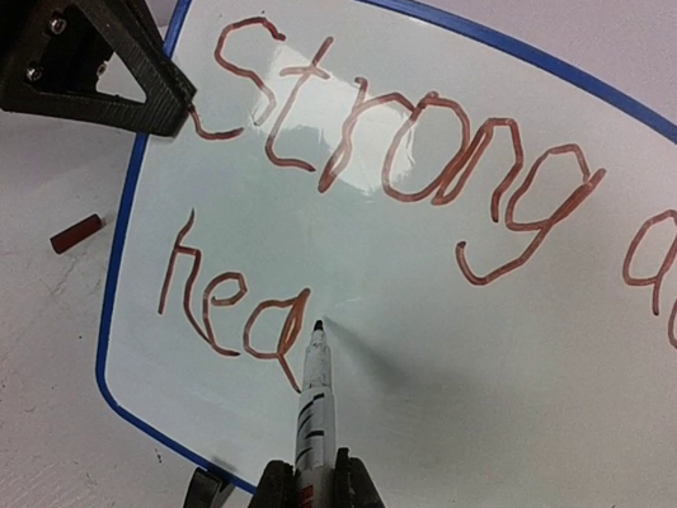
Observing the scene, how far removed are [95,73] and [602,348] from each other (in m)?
0.229

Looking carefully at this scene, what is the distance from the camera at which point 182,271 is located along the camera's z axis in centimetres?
16.2

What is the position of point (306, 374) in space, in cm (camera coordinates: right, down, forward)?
(-0.9, 3.4, 12.2)

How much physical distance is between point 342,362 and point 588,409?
0.311ft

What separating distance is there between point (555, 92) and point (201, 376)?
16.9 cm

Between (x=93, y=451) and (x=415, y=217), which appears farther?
(x=93, y=451)

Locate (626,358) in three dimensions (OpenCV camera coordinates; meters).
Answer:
(0.103, 0.036, 0.130)

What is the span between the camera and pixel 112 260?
169 mm

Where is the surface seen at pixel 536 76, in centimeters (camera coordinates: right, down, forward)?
(6.2, -5.4, 11.9)

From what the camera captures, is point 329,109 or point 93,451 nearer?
point 329,109

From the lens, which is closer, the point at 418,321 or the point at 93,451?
the point at 418,321

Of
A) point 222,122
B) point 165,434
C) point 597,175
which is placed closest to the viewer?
point 597,175

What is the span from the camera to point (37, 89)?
13.2 centimetres

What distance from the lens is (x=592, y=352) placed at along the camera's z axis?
0.133m

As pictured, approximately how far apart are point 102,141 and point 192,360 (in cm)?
28.5

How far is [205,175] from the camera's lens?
0.494ft

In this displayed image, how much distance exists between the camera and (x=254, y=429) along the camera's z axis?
0.172 m

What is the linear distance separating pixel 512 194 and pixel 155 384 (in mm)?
164

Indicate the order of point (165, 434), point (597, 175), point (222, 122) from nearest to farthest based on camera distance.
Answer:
point (597, 175) < point (222, 122) < point (165, 434)

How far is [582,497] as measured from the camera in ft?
0.476

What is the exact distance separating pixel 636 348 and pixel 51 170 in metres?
0.418

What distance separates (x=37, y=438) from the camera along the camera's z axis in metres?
0.188

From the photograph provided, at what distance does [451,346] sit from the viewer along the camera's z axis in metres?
0.144
